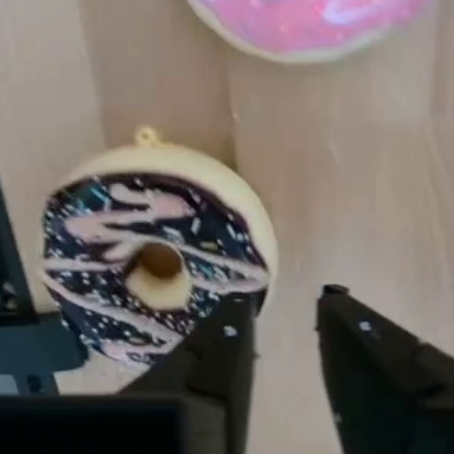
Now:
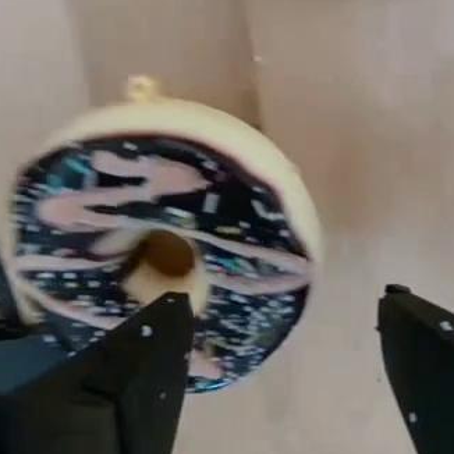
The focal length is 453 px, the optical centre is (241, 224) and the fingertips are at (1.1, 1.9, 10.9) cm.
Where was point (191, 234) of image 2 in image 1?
[180, 247]
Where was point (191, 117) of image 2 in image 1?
[184, 161]
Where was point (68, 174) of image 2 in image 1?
[91, 200]
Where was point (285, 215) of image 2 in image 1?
[250, 236]
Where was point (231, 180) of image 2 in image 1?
[212, 209]
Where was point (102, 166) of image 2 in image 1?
[117, 195]
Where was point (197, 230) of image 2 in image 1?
[184, 244]
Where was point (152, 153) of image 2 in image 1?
[155, 188]
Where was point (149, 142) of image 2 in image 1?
[153, 179]
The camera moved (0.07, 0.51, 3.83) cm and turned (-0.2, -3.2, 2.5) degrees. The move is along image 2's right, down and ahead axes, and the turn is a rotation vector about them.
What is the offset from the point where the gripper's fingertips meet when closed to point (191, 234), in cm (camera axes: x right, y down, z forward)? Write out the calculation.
Same point in image 1: (180, 247)
Lens distortion: small
With the camera's turn undone = (180, 247) rotated by (0.2, 3.2, -2.5) degrees = (207, 247)
Shift in x = 207 − 191 = 16 px
Pixels from centre = 207 − 241 = -34 px
Depth = (focal length × move right − pixels from centre × move ahead) / shift = (453 × 0.07 − (-34) × 3.83) / 16 = (31.71 − (-130.22)) / 16 = 161.93 / 16 = 10.1 cm
Right of the camera = (x − centre x) × depth / focal length = (191 − 241) × 10.1 / 453 = -1.1 cm
Down from the camera = (y − centre y) × depth / focal length = (234 − 224) × 10.1 / 453 = 0.2 cm
Offset = (right, down, depth) − fingertips = (-1.1, 0.2, 10.1) − (1.1, 1.9, 10.9) = (-2.2, -1.7, -0.8) cm
Is that point where the fingertips would close? no
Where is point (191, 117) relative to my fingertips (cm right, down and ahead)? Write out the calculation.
Same point in image 1: (184, 161)
Lens distortion: small
With the camera's turn undone = (184, 161) rotated by (0.2, 3.2, -2.5) degrees = (207, 162)
Shift in y = 162 − 117 = 45 px
Pixels from centre = 162 − 224 = -62 px
Depth = (focal length × move down − pixels from centre × move ahead) / shift = (453 × 0.51 − (-62) × 3.83) / 45 = (231.03 − (-237.46)) / 45 = 468.49 / 45 = 10.4 cm
Right of the camera = (x − centre x) × depth / focal length = (191 − 241) × 10.4 / 453 = -1.1 cm
Down from the camera = (y − centre y) × depth / focal length = (117 − 224) × 10.4 / 453 = -2.5 cm
Offset = (right, down, depth) − fingertips = (-1.1, -2.5, 10.4) − (1.1, 1.9, 10.9) = (-2.2, -4.4, -0.5) cm
Is that point where the fingertips would close? no
